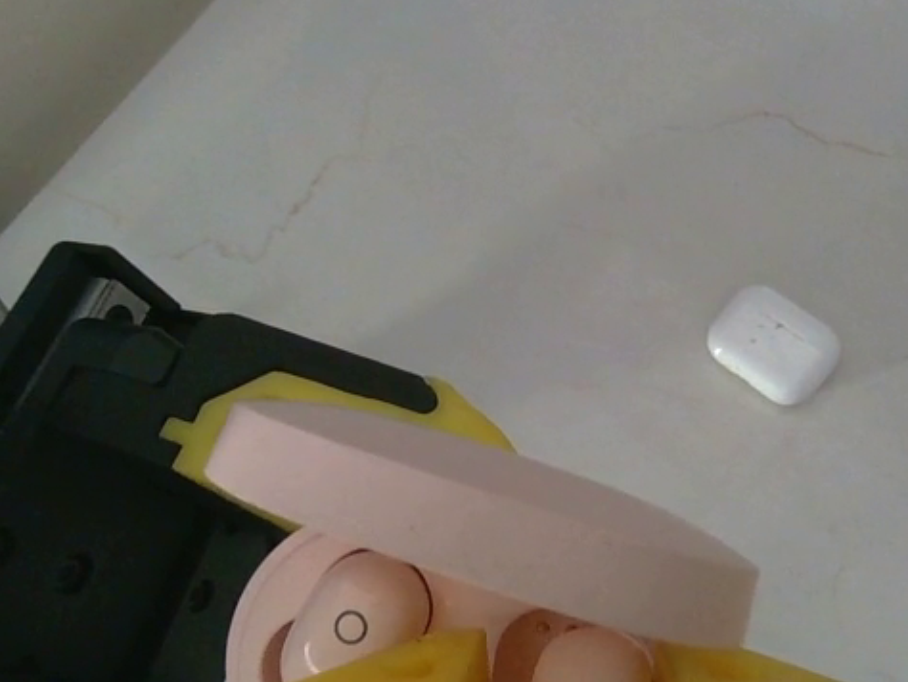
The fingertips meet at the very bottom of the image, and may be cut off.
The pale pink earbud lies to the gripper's left.
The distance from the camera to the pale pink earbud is 9.3 cm.
